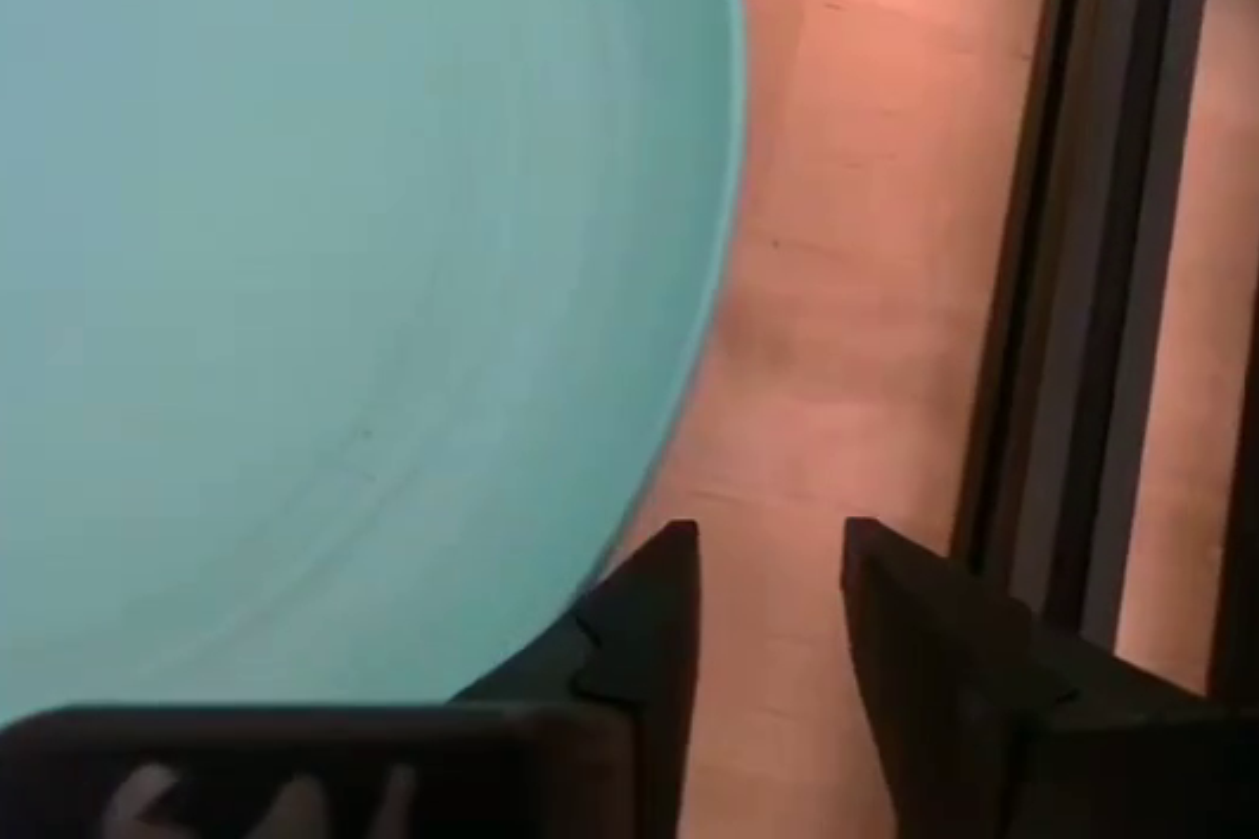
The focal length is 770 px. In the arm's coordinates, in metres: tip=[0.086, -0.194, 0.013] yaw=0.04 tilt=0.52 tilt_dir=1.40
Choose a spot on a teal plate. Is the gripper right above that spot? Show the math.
Teal plate: at (288, 295)
Where the gripper would land: (736, 542)
Error right in the image: about -0.074 m
Error up in the image: about 0.039 m
Image right, in the arm's axes = (cos(yaw), sin(yaw)) = (cos(0.04), sin(0.04)) = (0.999, 0.040)
Image up, in the arm's axes = (-sin(yaw), cos(yaw)) = (-0.040, 0.999)
Move = error right * image right + error up * image up = -0.074 * (0.999, 0.040) + 0.039 * (-0.040, 0.999) = (-0.075, 0.036) m
New position = tip + move = (0.086, -0.194) + (-0.075, 0.036) = (0.011, -0.158) m
Length of the move = sqrt((-0.075)^2 + 0.036^2) = 0.083 m
Lined up (within 0.02 m)? 0.083 >= 0.02, so no
